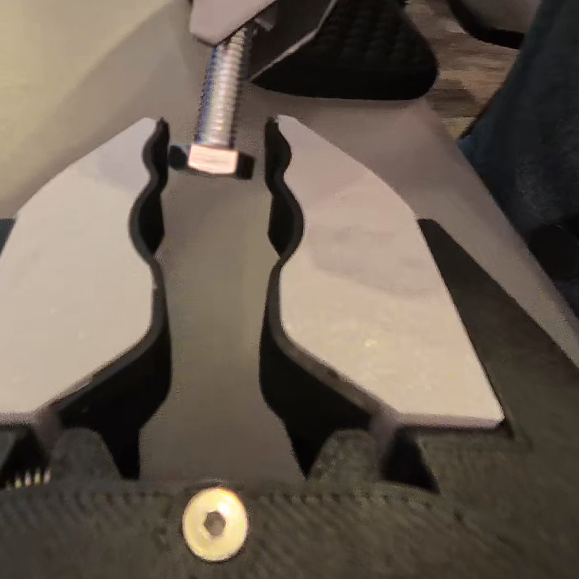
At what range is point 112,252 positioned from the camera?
3.25 inches

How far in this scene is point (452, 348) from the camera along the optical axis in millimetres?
78

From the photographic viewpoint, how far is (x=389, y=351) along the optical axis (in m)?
0.08

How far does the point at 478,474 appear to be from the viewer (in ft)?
0.22

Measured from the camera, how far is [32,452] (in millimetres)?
65

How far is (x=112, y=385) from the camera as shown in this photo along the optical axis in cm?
6.9

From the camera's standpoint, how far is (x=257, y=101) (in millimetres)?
276

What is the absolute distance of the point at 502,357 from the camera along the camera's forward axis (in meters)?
0.08

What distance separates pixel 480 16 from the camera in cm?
39.9
